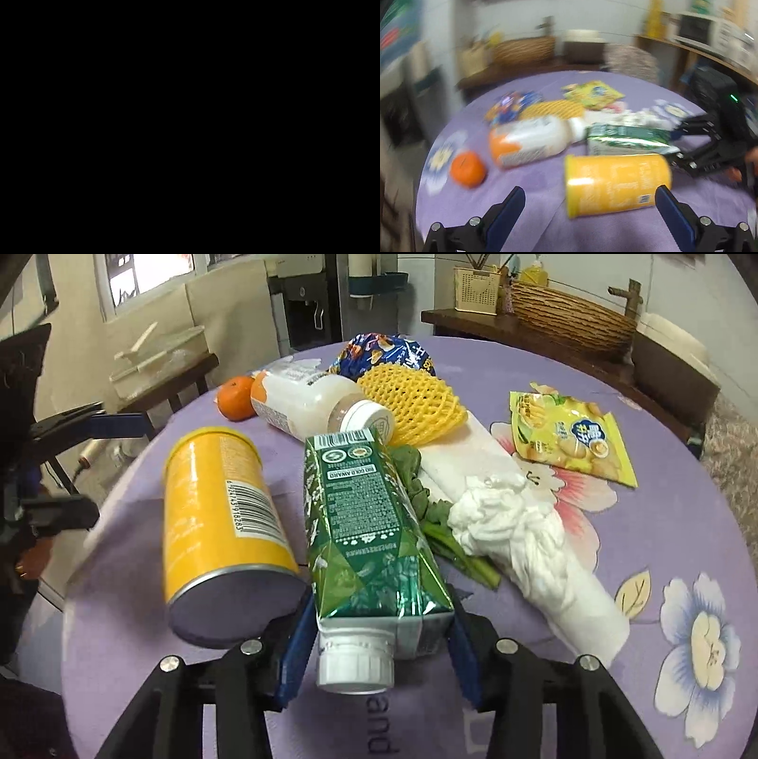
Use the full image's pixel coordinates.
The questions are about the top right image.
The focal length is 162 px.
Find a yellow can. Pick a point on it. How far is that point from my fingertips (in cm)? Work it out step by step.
Where the fingertips would meet: pixel (589, 183), depth ≈ 13.1 cm
Yellow can: pixel (616, 184), depth ≈ 15.0 cm
Forward = object depth - fingertip depth = 15.0 - 13.1 = 1.9 cm
Right of the fingertips ≈ 2.6 cm
Down from the fingertips ≈ 0.7 cm
Straight-line distance = √(forward² + right² + down²) = √(1.9² + 2.6² + 0.7²) = 3.3 cm
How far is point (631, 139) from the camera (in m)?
0.218
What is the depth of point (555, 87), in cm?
47.5
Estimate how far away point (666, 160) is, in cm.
19.9
